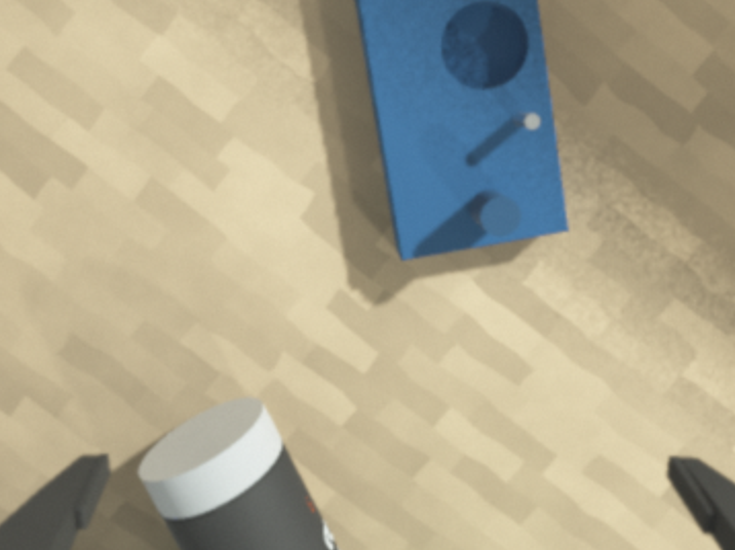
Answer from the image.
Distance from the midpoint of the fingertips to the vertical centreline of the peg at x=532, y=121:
8 centimetres
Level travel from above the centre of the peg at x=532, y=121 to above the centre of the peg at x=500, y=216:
3 centimetres
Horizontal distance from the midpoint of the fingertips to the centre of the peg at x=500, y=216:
6 centimetres
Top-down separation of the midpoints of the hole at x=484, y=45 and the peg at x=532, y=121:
3 centimetres
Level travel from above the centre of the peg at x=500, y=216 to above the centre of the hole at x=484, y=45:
6 centimetres
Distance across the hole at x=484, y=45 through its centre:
3 centimetres
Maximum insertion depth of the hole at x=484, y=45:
1 centimetre
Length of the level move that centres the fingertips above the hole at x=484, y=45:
10 centimetres
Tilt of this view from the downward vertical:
15 deg
